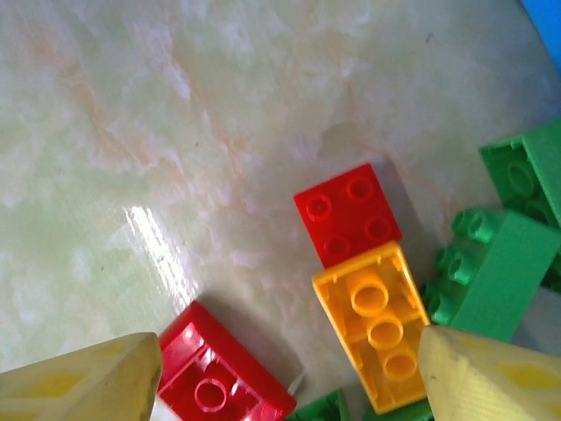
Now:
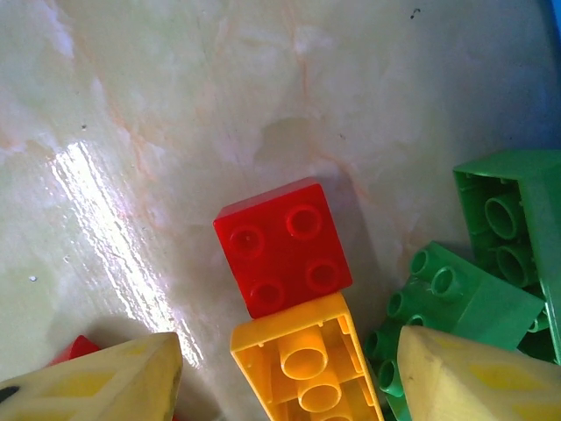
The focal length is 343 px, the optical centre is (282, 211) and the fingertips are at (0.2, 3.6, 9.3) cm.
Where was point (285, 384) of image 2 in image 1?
[355, 324]
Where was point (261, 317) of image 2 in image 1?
[332, 265]
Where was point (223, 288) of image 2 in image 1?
[299, 260]
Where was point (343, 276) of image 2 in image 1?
[393, 229]
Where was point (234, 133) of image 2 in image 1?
[301, 139]
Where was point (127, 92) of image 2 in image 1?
[225, 118]
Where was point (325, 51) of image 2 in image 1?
[364, 73]
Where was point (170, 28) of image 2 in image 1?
[253, 72]
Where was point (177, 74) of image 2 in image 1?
[259, 101]
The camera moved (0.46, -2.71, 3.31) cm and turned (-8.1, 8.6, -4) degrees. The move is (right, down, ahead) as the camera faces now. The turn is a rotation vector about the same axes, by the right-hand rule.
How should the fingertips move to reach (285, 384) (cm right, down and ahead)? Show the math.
In image 1: (355, 324)
Lens distortion: small
Corrected for the turn = (355, 324) rotated by (8.1, -8.6, 4) degrees = (295, 273)
Parallax in y = 273 - 384 = -111 px
Pixels from centre = 273 - 211 = 62 px
Depth = (focal length * move down - pixels from centre * move ahead) / parallax = (343 * (-2.71) - 62 * 3.31) / (-111) = (-929.53 - 205.22) / (-111) = -1134.75 / (-111) = 10.2 cm
Right of the camera = (x - centre x) * depth / focal length = (285 - 282) * 10.2 / 343 = 0.1 cm
Down from the camera = (y - centre y) * depth / focal length = (384 - 211) * 10.2 / 343 = 5.1 cm
Offset = (right, down, depth) - fingertips = (0.1, 5.1, 10.2) - (0.2, 3.6, 9.3) = (-0.1, 1.5, 0.9) cm
Is that point where the fingertips would close? no
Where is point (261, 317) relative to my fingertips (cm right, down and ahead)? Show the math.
In image 1: (332, 265)
Lens distortion: small
Corrected for the turn = (332, 265) rotated by (8.1, -8.6, 4) degrees = (278, 217)
Parallax in y = 217 - 317 = -100 px
Pixels from centre = 217 - 211 = 6 px
Depth = (focal length * move down - pixels from centre * move ahead) / parallax = (343 * (-2.71) - 6 * 3.31) / (-100) = (-929.53 - 19.86) / (-100) = -949.39 / (-100) = 9.5 cm
Right of the camera = (x - centre x) * depth / focal length = (261 - 282) * 9.5 / 343 = -0.6 cm
Down from the camera = (y - centre y) * depth / focal length = (317 - 211) * 9.5 / 343 = 2.9 cm
Offset = (right, down, depth) - fingertips = (-0.6, 2.9, 9.5) - (0.2, 3.6, 9.3) = (-0.8, -0.7, 0.2) cm
Is that point where the fingertips would close? yes
